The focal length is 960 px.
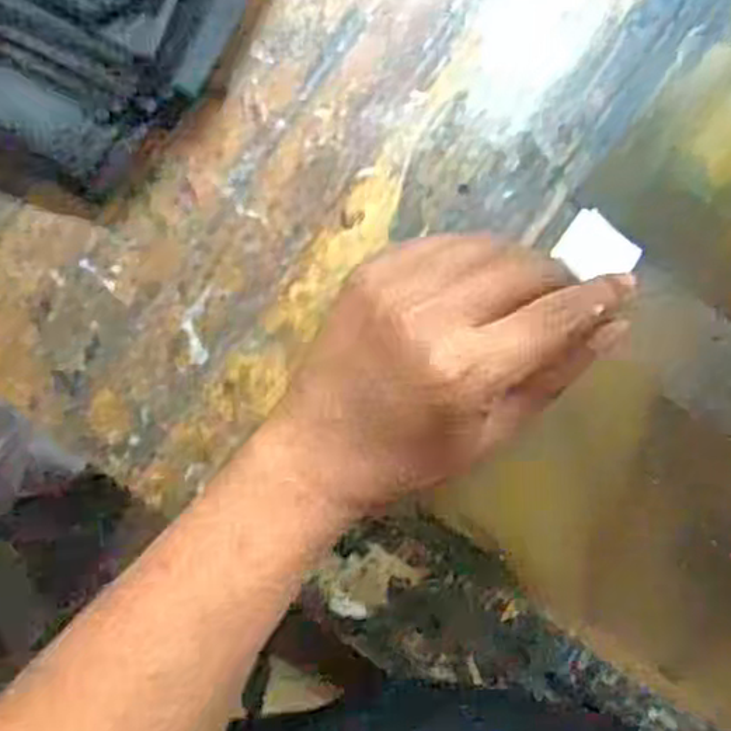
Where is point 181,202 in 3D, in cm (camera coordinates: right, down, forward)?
(-8.8, -7.8, 50.0)

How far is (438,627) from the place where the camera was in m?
0.473

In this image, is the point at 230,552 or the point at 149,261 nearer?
the point at 230,552

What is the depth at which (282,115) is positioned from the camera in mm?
501

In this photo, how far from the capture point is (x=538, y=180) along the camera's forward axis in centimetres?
48.6

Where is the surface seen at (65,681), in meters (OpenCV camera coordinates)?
(-0.115, 0.125, 0.377)

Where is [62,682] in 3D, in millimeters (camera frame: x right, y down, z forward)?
(-117, 125, 377)

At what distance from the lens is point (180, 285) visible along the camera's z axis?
0.498 meters

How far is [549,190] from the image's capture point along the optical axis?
486mm

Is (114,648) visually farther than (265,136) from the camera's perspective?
No

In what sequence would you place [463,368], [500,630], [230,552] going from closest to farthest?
[463,368], [230,552], [500,630]

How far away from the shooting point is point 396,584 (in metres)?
0.478

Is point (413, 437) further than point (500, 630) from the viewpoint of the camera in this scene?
No

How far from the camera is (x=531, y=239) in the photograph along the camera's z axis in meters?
0.486

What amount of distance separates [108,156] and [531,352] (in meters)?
0.255

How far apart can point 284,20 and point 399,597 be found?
0.961 ft

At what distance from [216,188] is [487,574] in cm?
23.6

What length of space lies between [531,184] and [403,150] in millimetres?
66

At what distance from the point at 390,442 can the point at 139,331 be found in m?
0.189

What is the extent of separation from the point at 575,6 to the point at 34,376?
32.7 cm

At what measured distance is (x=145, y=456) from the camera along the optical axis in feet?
1.617

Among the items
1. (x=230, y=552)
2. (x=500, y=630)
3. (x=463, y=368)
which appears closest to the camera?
(x=463, y=368)

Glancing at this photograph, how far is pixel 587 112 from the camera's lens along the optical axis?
48.6 cm
